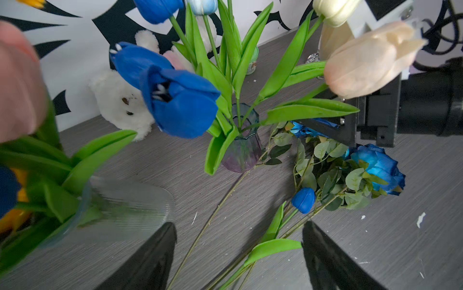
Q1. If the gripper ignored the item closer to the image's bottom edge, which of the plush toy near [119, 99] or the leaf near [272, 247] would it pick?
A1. the plush toy

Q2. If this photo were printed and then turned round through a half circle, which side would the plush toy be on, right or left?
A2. right

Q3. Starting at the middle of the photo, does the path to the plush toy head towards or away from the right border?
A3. away from

